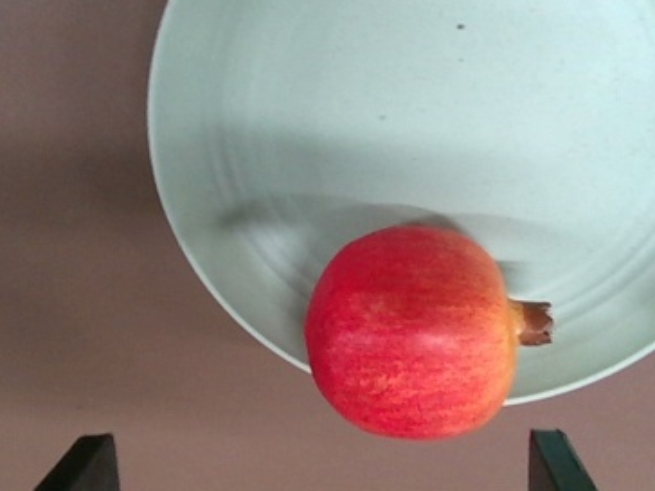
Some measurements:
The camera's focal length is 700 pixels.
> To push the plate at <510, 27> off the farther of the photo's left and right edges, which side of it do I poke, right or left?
right
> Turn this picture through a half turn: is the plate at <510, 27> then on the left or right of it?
left
